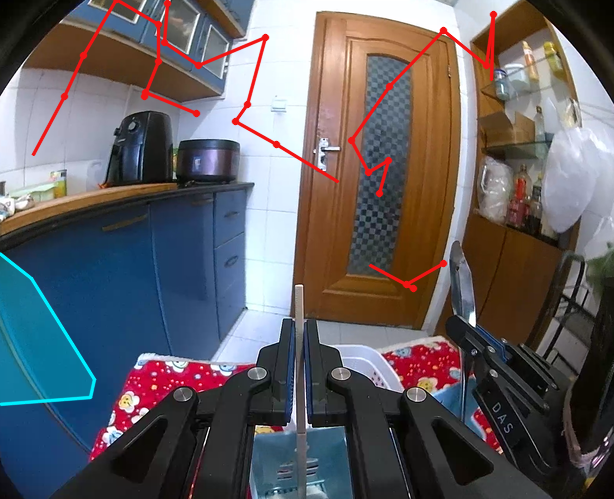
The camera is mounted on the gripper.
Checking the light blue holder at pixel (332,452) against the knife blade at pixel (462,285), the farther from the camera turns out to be the knife blade.
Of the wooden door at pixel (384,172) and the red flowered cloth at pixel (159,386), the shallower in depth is the red flowered cloth.
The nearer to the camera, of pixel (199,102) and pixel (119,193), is pixel (119,193).
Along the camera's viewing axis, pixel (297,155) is 1.205 meters out.
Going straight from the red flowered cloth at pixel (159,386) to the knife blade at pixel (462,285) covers 0.381 meters.
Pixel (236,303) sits 1.295 meters from the camera.
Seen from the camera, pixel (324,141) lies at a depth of 1.145 meters.
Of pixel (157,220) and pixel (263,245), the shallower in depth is pixel (157,220).
